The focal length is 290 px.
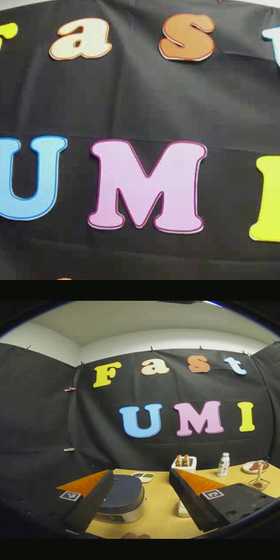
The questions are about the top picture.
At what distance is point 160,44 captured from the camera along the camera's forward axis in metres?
1.04

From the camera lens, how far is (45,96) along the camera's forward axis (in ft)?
3.18

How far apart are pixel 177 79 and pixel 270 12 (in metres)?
0.66

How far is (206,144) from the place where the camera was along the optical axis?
892 millimetres

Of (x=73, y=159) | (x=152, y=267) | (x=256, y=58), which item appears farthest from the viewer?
(x=256, y=58)

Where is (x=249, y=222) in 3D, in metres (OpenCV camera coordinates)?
(0.347, 0.284, 0.801)

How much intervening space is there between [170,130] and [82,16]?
70.2 cm

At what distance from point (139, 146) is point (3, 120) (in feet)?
1.68

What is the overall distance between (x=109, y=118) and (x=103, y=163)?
0.575 feet

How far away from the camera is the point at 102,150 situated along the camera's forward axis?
0.90 meters

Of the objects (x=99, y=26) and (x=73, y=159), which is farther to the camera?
(x=99, y=26)

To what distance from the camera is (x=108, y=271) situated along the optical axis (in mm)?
780

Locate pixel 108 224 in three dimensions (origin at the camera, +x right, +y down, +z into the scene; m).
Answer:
(-0.101, 0.291, 0.827)

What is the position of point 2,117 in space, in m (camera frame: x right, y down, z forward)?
(-0.504, -0.120, 0.952)

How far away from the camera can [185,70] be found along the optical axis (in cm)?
98.4

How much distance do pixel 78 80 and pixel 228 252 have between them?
0.83 metres

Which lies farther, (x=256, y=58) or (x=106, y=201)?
(x=256, y=58)

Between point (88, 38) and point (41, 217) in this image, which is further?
point (88, 38)

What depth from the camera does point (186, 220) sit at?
817 millimetres

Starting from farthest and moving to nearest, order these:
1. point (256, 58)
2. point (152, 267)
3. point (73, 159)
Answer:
point (256, 58) → point (73, 159) → point (152, 267)

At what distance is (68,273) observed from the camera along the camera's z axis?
0.79 metres

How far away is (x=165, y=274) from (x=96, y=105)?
0.67 metres

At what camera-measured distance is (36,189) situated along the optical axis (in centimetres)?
86.8
